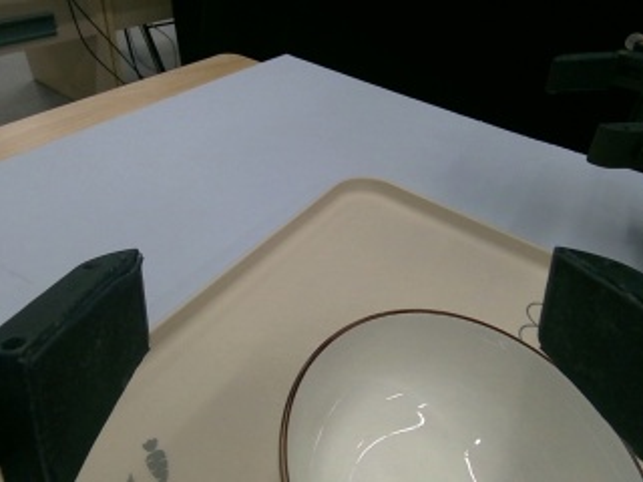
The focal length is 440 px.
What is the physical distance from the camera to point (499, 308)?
0.280 metres

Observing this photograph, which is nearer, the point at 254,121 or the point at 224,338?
the point at 224,338

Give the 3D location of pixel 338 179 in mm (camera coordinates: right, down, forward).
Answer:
(14, -52, 371)

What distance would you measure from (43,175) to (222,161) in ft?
0.456

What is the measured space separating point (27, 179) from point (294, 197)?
0.671 feet

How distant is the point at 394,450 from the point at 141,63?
70.67 inches

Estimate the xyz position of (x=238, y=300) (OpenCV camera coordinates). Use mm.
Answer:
(-50, 35, 256)

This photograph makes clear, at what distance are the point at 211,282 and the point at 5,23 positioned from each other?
1336 millimetres

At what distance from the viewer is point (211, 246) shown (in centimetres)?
29.0

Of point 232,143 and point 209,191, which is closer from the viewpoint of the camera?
point 209,191

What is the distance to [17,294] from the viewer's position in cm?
24.0

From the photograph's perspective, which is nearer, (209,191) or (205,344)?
(205,344)

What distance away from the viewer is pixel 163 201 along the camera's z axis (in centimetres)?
31.9

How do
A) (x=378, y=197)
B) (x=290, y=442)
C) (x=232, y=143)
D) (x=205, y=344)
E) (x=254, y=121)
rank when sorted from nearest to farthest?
(x=290, y=442) → (x=205, y=344) → (x=378, y=197) → (x=232, y=143) → (x=254, y=121)

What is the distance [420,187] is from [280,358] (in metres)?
0.211

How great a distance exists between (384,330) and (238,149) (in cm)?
25.9

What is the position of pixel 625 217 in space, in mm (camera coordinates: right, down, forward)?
(253, -19, 377)

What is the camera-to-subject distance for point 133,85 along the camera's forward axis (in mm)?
502

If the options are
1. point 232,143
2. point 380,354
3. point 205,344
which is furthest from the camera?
point 232,143

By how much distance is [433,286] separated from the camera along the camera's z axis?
0.287 m

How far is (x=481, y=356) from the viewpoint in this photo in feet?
0.605

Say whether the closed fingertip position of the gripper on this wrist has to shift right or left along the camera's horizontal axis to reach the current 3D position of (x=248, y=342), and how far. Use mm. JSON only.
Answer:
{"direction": "left", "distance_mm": 43}

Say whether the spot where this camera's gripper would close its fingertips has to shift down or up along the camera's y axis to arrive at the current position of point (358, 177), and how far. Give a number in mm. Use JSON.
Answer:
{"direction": "up", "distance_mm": 58}

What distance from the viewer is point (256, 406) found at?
0.209m

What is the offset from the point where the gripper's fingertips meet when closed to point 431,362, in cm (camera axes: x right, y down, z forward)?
(4.4, 4.5, 7.7)

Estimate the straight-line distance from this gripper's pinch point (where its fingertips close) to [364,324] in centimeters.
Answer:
7.0

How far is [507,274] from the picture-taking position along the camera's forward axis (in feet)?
1.001
